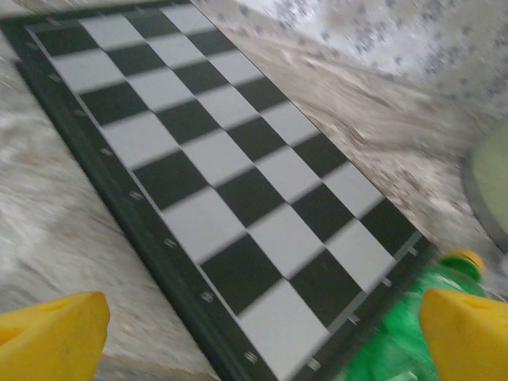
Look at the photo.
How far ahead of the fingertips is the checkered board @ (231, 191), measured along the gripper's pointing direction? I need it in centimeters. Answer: 12.9 centimeters along the approach axis.
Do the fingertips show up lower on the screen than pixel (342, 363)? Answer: No.
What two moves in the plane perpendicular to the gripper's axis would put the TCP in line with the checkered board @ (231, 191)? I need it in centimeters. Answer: Shift 2.1 centimeters left and 2.3 centimeters down.
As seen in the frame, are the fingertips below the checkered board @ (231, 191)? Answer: Yes.
